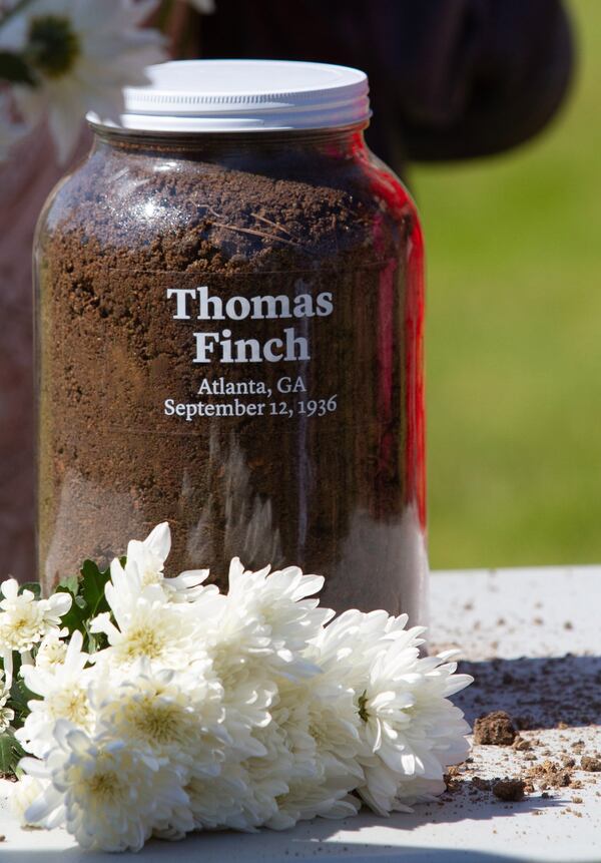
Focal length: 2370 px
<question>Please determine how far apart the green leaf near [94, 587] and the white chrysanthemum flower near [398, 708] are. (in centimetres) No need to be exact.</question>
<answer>13</answer>
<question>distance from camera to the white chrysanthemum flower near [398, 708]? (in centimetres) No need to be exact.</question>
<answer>86</answer>
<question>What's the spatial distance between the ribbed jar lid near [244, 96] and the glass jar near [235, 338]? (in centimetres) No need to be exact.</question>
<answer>9</answer>
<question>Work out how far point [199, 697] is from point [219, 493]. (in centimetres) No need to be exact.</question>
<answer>13</answer>
